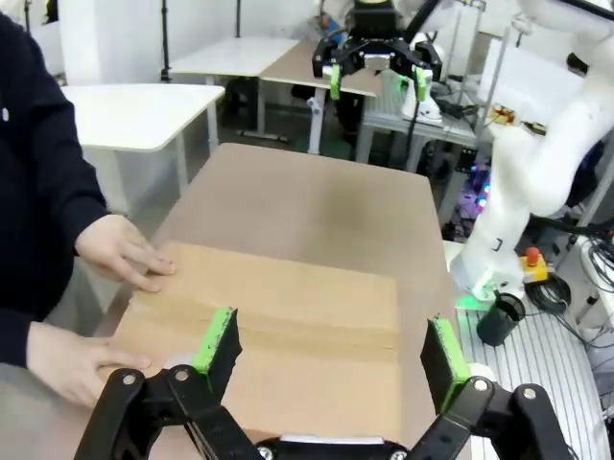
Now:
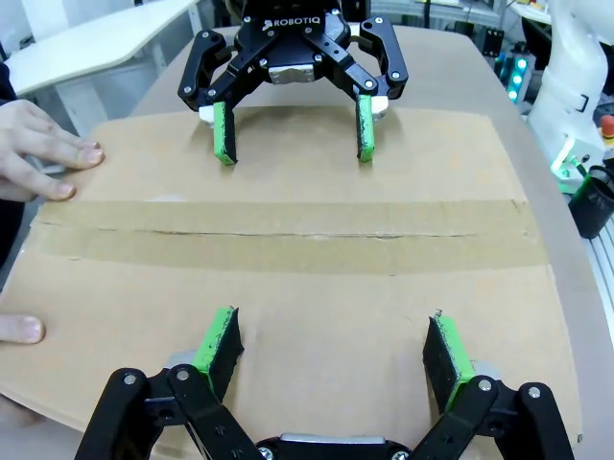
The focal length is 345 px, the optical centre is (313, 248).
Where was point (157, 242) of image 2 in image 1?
hidden
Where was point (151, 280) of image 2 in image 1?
hidden
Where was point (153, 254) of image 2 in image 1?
hidden
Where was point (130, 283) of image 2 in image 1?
hidden
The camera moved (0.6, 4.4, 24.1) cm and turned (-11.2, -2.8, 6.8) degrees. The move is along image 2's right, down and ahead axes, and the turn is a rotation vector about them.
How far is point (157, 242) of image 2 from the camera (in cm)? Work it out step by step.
Match in image 1: hidden, so can't triangulate
Depth by eye ≈ 18.4 cm
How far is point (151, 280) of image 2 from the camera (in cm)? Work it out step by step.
Match in image 1: hidden, so can't triangulate
Depth by eye ≈ 17.0 cm
